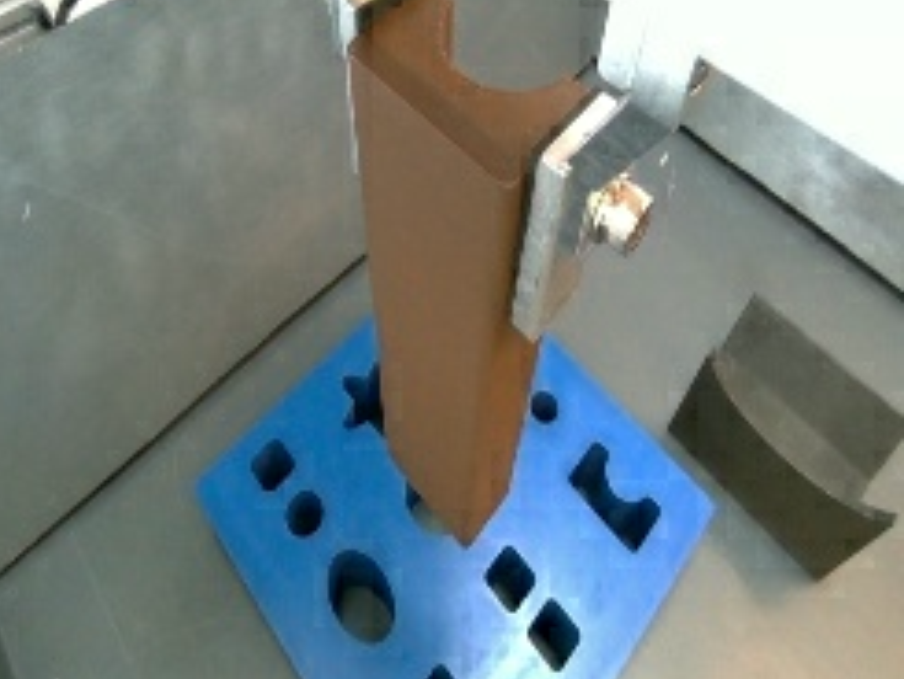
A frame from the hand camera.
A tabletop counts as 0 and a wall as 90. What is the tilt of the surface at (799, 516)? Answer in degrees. 89
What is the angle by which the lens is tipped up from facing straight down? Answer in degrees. 35
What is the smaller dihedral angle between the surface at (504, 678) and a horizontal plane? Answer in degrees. 1
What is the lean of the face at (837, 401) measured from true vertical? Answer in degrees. 25
